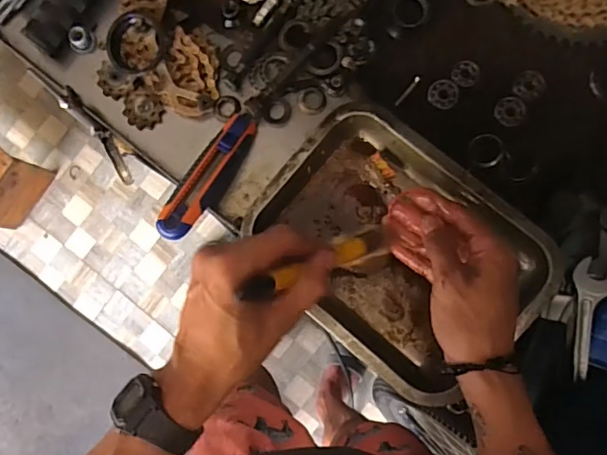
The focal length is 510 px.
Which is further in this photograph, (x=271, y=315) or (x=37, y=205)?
(x=37, y=205)

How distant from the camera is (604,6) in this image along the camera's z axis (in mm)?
448

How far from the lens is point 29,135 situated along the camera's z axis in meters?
1.479

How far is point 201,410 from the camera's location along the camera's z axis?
0.336 m

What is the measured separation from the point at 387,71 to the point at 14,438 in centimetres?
147.6

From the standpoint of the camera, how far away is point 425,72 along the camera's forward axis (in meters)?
0.516

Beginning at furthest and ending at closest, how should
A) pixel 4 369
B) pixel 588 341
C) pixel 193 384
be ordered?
pixel 4 369, pixel 588 341, pixel 193 384

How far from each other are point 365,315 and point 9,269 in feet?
4.397

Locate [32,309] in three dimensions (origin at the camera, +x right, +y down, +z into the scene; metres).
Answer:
(-0.798, 0.243, 1.456)

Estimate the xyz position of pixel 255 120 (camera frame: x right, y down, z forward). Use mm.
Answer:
(-49, -106, 519)

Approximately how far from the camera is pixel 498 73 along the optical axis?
1.670ft

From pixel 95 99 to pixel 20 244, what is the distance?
44.22 inches

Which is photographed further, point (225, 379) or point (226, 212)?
point (226, 212)

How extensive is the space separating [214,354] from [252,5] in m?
0.366

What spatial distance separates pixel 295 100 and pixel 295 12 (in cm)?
8.6

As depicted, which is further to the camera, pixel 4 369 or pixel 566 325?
pixel 4 369

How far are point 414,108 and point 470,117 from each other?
0.183ft

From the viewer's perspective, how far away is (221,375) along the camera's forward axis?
33.7 cm

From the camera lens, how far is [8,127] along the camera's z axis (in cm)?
152.4

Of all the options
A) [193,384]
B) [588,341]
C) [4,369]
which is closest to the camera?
[193,384]

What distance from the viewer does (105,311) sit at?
1.431 meters

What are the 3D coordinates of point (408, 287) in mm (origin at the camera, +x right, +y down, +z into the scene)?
(102, 59, 491)

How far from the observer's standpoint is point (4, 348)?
1.447 metres
